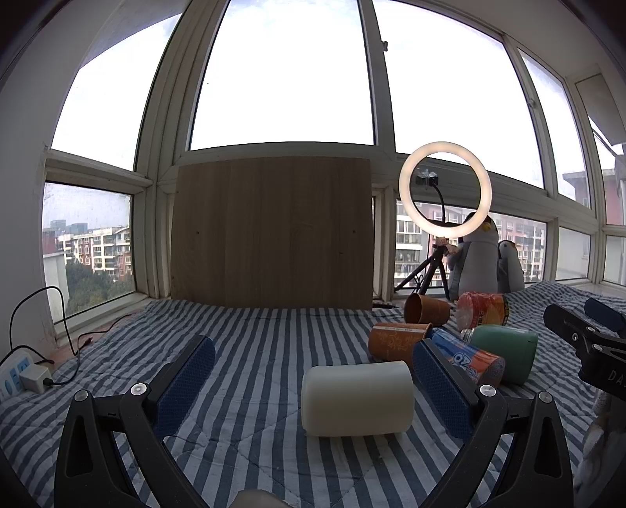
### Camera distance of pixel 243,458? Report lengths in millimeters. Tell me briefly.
156 mm or so.

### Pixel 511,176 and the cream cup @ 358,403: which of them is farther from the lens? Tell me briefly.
Farther: pixel 511,176

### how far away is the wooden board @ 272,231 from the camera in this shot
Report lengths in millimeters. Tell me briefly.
Close to 594 mm.

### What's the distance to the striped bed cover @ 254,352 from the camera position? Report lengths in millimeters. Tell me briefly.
Estimated at 365 mm.

